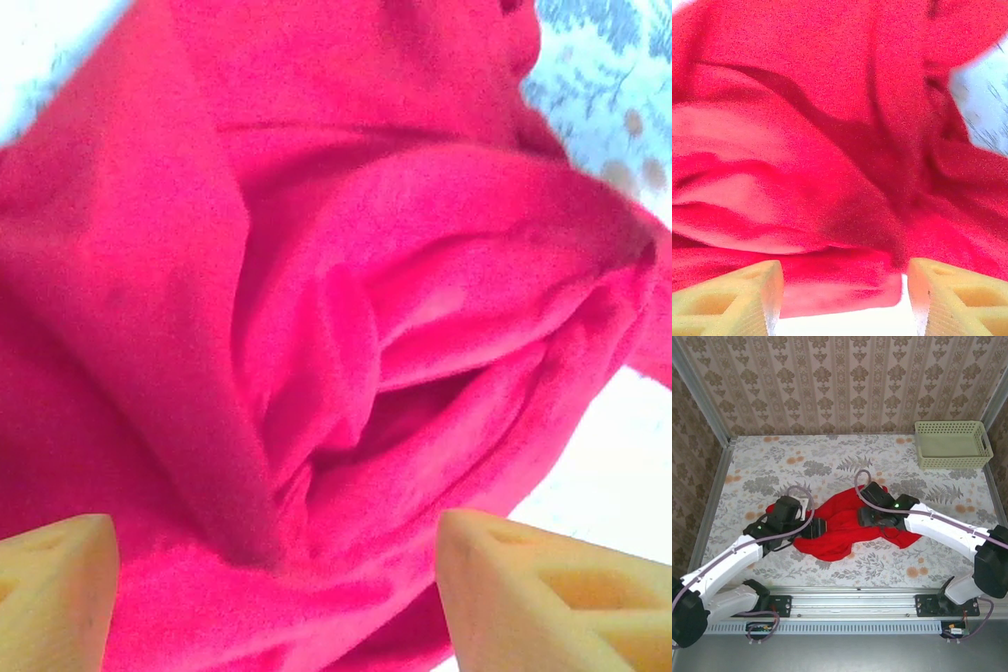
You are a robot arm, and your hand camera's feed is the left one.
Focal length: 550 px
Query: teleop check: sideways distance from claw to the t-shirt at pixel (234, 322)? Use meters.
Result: Left: 0.011 m
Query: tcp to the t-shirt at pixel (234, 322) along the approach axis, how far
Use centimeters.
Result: Approximately 6.9 cm
